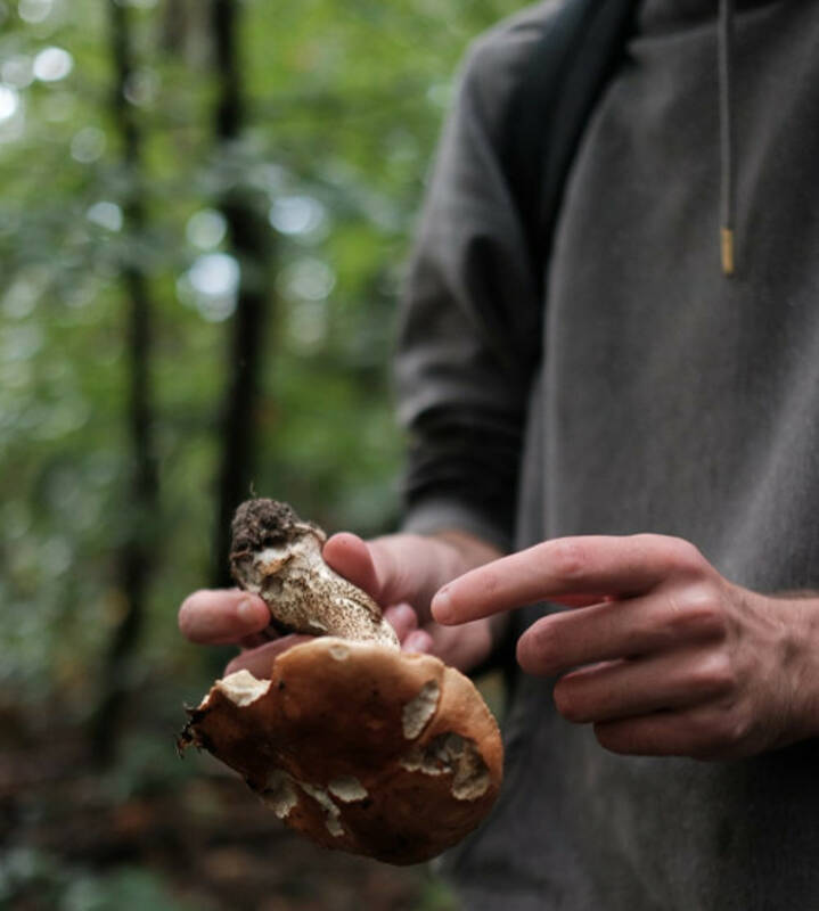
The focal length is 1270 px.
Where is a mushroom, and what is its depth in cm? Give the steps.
Pixel: (347, 712)
Edges: (235, 520), (443, 848)
Apparent size = √((443 − 235)² + (848 − 520)²) = 388 px
Actual size ≈ 13.5 cm
Distance = focal length × actual size ÷ apparent size = 1270 × 13.5 ÷ 388 = 44.2 cm
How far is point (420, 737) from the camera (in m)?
0.430
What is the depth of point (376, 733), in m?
0.426
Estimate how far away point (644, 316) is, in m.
0.628
